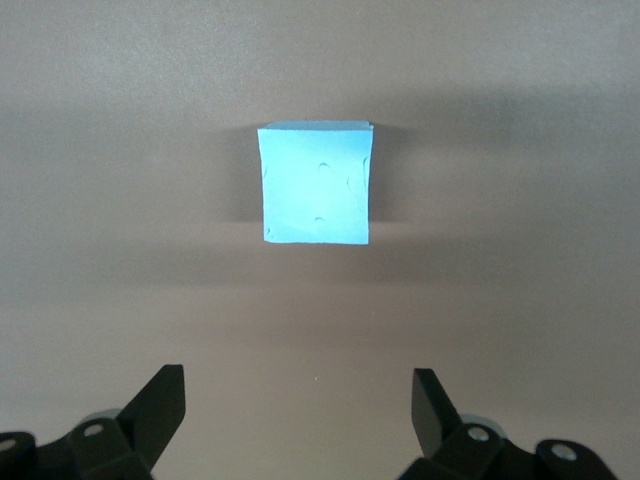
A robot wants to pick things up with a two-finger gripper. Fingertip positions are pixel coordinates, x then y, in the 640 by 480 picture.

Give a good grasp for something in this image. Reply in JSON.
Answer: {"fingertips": [[253, 177], [385, 178]]}

